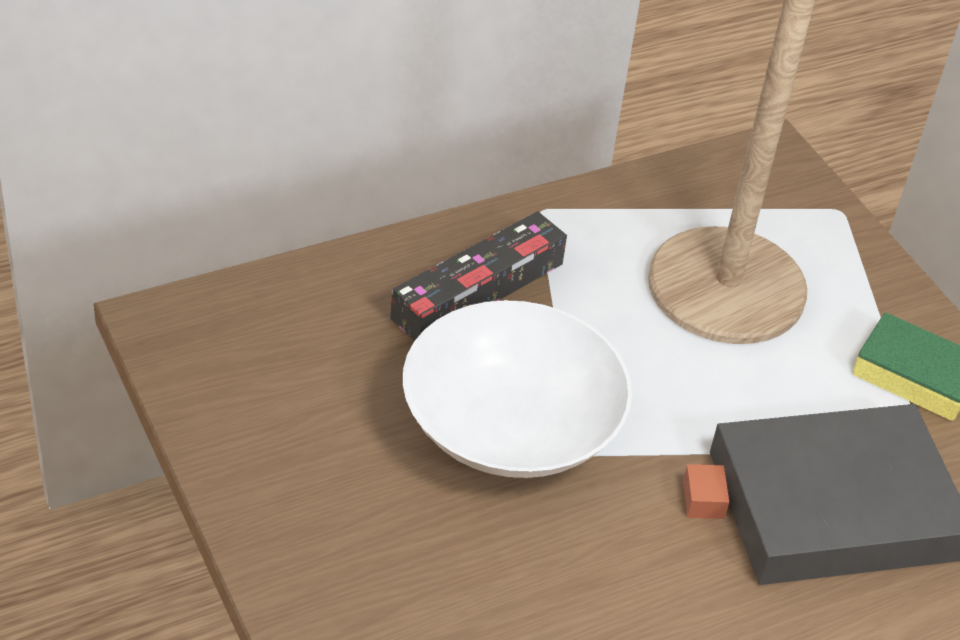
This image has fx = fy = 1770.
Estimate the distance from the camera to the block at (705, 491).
~142 centimetres
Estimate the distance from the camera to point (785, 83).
~144 centimetres
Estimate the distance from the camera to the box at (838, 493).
~141 centimetres
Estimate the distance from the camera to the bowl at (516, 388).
~151 centimetres
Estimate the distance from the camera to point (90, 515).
~219 centimetres
